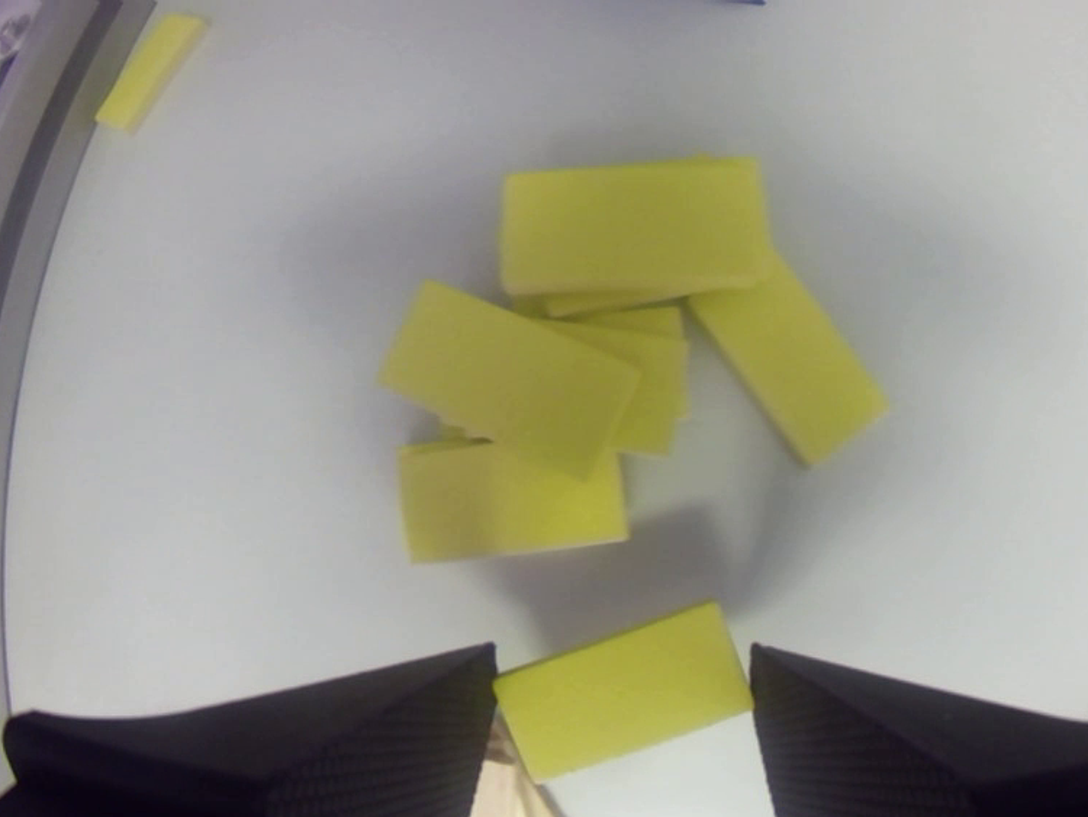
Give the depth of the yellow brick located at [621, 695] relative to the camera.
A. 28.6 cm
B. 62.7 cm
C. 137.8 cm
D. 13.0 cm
D

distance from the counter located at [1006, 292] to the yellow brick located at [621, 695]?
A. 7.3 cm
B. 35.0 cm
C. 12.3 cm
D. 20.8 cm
C

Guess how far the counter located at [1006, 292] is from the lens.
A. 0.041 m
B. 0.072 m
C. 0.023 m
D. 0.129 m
D

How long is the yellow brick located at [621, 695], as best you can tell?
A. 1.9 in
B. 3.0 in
A

